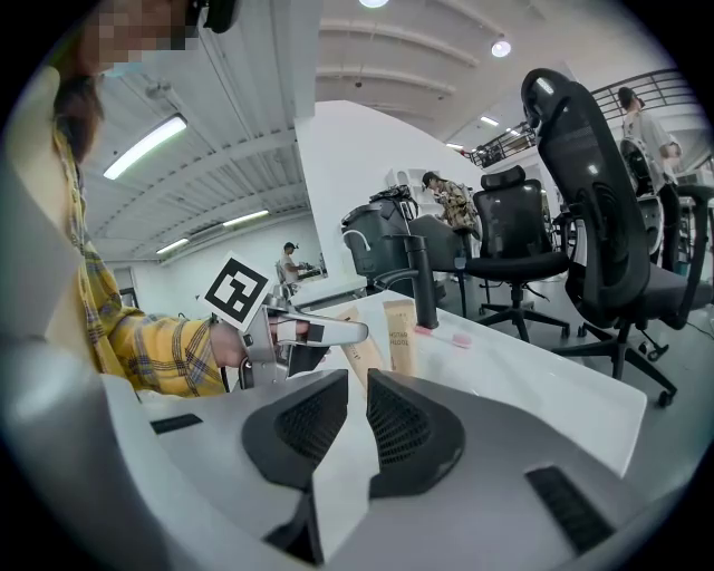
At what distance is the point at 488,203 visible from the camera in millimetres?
1000

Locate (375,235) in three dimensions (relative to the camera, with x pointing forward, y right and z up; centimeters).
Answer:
(133.8, 14.1, 41.2)

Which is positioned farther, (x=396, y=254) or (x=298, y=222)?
(x=298, y=222)

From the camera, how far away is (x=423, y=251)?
0.951 ft

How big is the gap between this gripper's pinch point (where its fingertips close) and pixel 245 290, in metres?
0.12

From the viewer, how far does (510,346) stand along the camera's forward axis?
18.6cm

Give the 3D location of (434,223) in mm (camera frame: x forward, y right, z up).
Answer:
(1010, 499, 411)

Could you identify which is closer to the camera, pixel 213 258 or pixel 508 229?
pixel 508 229

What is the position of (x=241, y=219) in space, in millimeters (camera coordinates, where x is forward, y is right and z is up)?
(3576, -2919, 1688)

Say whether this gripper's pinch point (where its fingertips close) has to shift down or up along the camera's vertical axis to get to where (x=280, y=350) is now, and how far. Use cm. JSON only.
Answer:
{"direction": "down", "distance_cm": 3.1}

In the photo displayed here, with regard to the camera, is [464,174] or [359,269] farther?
[464,174]

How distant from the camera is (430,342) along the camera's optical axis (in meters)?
0.27

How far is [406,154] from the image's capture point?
2.55 meters

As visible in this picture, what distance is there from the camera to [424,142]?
2.62 m

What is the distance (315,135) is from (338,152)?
88.4 centimetres

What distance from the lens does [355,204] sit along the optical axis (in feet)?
8.01

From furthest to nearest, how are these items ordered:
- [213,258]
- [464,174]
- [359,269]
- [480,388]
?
[213,258]
[464,174]
[359,269]
[480,388]

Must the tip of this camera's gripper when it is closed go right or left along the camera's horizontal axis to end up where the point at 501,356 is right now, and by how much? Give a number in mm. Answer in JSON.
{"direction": "right", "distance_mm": 202}

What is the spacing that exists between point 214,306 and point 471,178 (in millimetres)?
4560

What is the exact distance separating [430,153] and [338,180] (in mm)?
2001

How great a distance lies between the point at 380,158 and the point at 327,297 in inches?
107.19

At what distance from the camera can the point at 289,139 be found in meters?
1.79

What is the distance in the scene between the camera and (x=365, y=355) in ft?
0.70

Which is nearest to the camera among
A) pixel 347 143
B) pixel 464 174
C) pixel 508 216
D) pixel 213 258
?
pixel 508 216

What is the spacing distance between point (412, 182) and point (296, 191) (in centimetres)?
269.3

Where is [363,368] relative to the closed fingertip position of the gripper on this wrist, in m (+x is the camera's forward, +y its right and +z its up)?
(0.106, 0.014, -0.057)

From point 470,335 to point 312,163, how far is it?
2.05 metres
